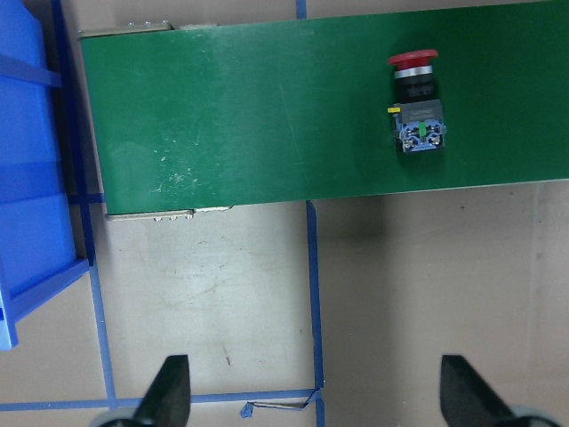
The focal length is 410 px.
1. Tell me how much farther the gripper must advance to line up with the red cap. Measure in millimeters. A rough figure will do. Return JSON.
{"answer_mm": 194}
2. Going by the picture from the wrist, should the gripper shift up or shift down to point at the red cap? Return JSON.
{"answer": "up"}
3. How much lateral travel brings the tool tip in line with the red cap? Measure in millimeters. A rough figure will do. Return JSON. Use signs: + is right.
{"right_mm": 92}
